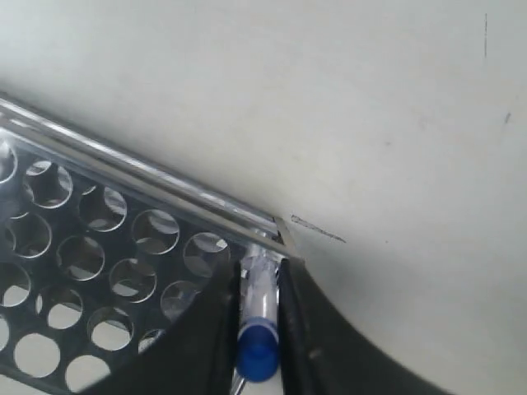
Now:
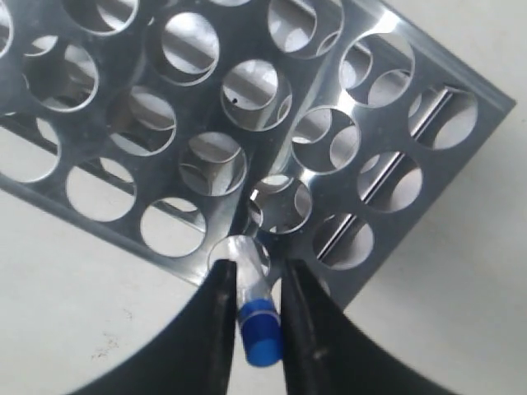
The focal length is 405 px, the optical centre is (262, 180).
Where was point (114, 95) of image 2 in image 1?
[41, 292]
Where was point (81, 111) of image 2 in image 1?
[21, 305]
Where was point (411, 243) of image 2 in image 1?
hidden
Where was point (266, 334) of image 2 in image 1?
moved
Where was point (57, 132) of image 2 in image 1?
[7, 321]
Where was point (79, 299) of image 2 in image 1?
out of view
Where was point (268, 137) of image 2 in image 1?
[144, 306]
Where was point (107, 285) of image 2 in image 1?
out of view
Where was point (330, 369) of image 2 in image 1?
on the gripper
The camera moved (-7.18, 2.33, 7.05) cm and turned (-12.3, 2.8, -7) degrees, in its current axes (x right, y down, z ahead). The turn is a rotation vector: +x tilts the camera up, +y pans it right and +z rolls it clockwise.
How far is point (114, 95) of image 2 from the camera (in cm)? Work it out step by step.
Match in image 1: (41, 292)
Lens distortion: small
With the camera's turn undone = (41, 292) rotated by (12.3, -2.8, 7) degrees = (15, 176)
Disparity in x = 15 − 114 = -99 px
Pixels from centre = 15 − 262 = -247 px
Depth = (focal length × move right − pixels from centre × move ahead) ÷ disparity = (405 × (-7.18) − (-247) × 7.05) ÷ (-99) = (-2907.9 − (-1741.35)) ÷ (-99) = -1166.55 ÷ (-99) = 11.8 cm
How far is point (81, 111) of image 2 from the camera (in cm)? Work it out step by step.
Match in image 1: (21, 305)
Lens distortion: small
With the camera's turn undone = (21, 305) rotated by (12.3, -2.8, 7) degrees = (-6, 186)
Disparity in x = -6 − 81 = -87 px
Pixels from centre = -6 − 262 = -268 px
Depth = (focal length × move right − pixels from centre × move ahead) ÷ disparity = (405 × (-7.18) − (-268) × 7.05) ÷ (-87) = (-2907.9 − (-1889.4)) ÷ (-87) = -1018.5 ÷ (-87) = 11.7 cm
